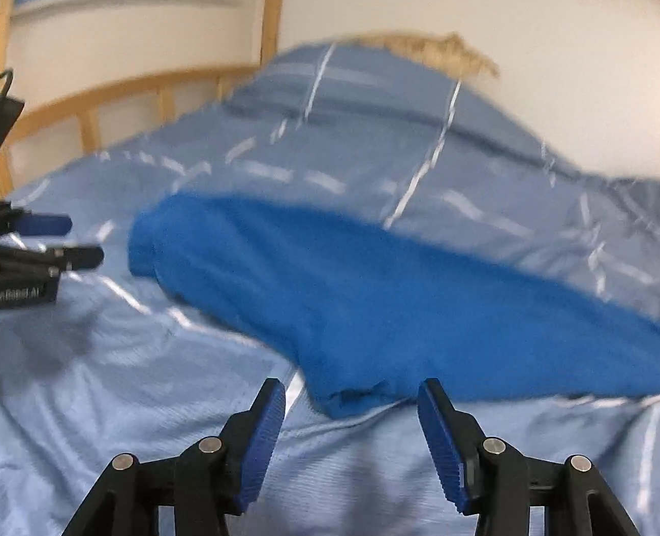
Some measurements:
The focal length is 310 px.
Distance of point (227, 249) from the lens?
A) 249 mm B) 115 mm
A) 249 mm
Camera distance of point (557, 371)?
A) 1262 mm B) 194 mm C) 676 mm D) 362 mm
B) 194 mm
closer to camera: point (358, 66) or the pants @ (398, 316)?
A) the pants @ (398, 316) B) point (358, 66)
A) the pants @ (398, 316)
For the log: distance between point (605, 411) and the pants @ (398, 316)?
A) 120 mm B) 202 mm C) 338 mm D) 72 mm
B) 202 mm
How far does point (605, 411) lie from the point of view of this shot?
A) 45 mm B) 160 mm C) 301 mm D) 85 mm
B) 160 mm
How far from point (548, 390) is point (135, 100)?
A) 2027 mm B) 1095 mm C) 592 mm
B) 1095 mm
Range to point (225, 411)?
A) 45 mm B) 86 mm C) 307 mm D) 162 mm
D) 162 mm
